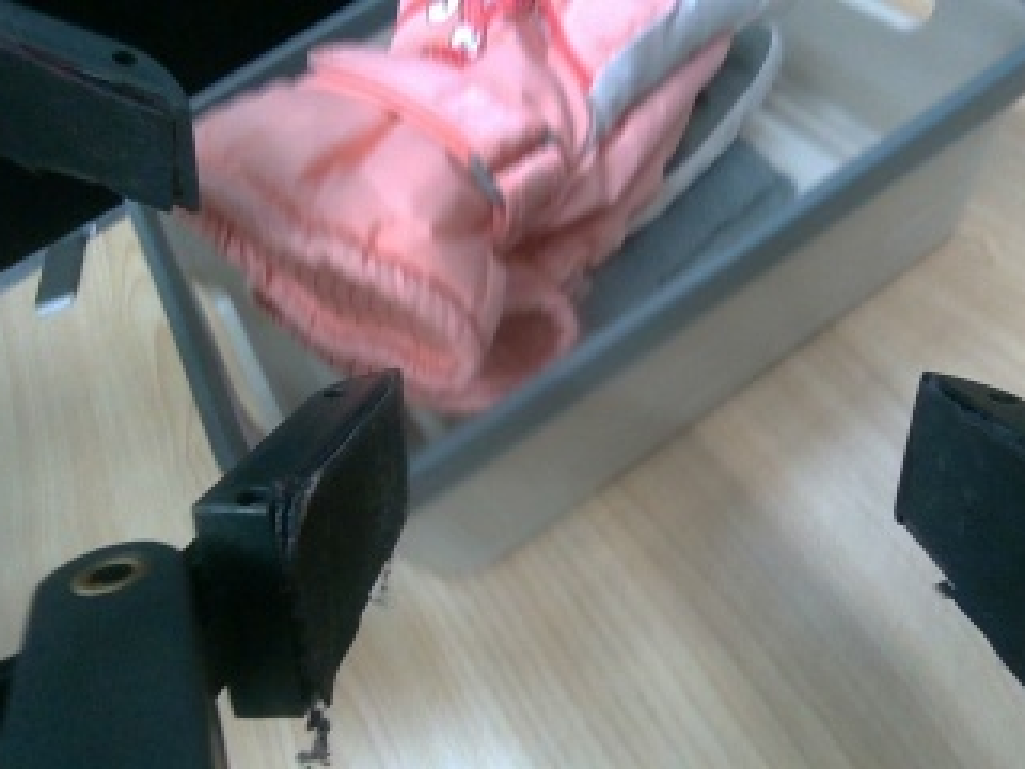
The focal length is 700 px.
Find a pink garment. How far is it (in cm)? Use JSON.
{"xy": [427, 181], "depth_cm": 15.1}
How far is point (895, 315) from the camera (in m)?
0.251
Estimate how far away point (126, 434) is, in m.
0.302
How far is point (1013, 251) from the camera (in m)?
0.253
